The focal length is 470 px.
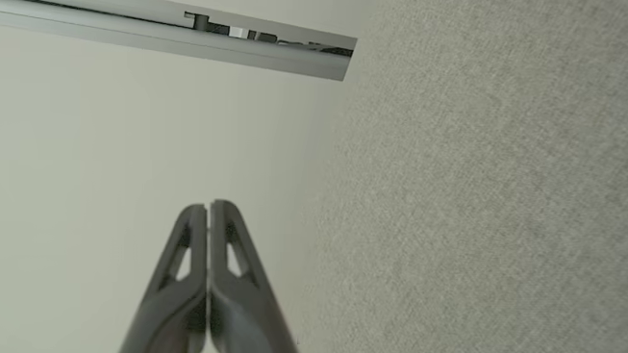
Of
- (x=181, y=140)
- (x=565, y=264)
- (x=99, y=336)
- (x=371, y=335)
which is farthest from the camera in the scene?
(x=99, y=336)

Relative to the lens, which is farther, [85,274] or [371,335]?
[85,274]

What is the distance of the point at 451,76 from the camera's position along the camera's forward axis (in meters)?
0.250

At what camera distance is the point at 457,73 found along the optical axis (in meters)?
0.246

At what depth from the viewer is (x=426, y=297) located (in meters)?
0.237

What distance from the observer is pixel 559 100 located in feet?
0.623

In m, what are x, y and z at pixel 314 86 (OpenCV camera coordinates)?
(-0.002, -0.135, 0.726)

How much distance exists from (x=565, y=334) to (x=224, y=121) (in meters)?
0.604

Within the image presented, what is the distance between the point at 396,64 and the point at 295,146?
1.513 feet

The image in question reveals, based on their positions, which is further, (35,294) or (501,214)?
(35,294)

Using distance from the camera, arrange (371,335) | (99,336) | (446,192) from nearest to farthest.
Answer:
1. (446,192)
2. (371,335)
3. (99,336)

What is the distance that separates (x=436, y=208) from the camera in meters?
0.242

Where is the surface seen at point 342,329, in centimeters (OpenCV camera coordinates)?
(1.6, 9.4, 30.2)

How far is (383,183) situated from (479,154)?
0.256ft

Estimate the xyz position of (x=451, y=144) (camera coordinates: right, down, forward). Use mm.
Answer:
(62, -15, 240)

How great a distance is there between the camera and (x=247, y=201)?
0.780m

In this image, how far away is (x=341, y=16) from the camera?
0.689m

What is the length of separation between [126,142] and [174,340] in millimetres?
686

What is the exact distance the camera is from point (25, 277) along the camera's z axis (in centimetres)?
75.3

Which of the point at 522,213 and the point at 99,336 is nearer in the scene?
the point at 522,213

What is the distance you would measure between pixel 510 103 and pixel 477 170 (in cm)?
3.0

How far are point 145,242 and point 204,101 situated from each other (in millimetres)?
271

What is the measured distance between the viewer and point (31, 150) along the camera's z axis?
0.664 metres
